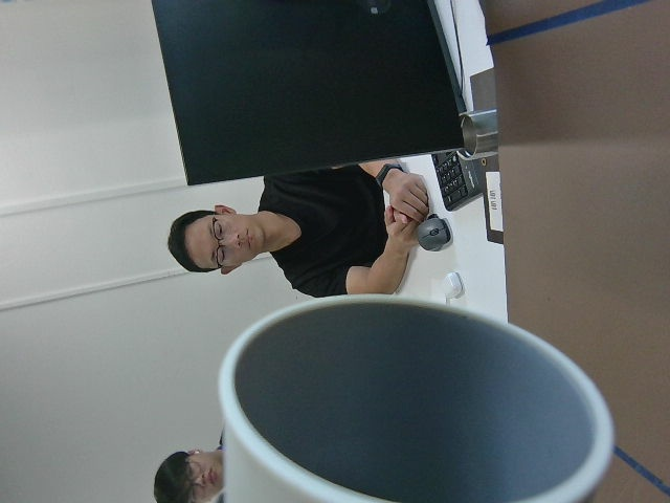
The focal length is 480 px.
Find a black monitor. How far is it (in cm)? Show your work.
Pixel: (285, 86)
Opposite edges: (170, 92), (448, 57)
Size in the image = √((448 - 170)² + (92 - 57)²) = 280 px
True size ≈ 31.8 cm
Depth = focal length · true size / size in the image = 480 · 31.8 / 280 = 54.5 cm
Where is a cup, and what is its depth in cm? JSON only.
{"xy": [361, 398], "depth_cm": 14.2}
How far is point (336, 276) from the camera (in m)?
1.397
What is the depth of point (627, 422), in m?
0.446
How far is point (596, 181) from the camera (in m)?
0.427
